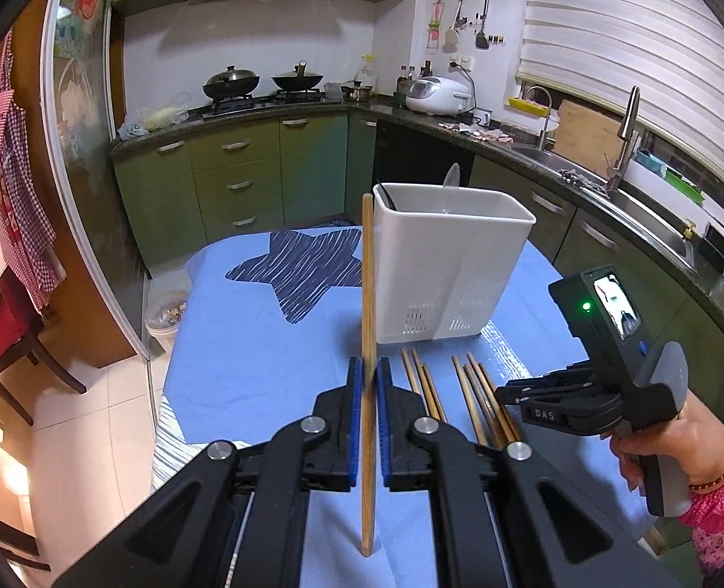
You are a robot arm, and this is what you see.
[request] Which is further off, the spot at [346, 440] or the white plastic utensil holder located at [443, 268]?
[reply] the white plastic utensil holder located at [443, 268]
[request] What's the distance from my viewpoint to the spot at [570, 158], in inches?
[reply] 37.6in
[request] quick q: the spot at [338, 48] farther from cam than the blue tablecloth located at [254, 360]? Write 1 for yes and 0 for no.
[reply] 1
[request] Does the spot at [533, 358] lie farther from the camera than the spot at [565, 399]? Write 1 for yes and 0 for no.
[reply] 1
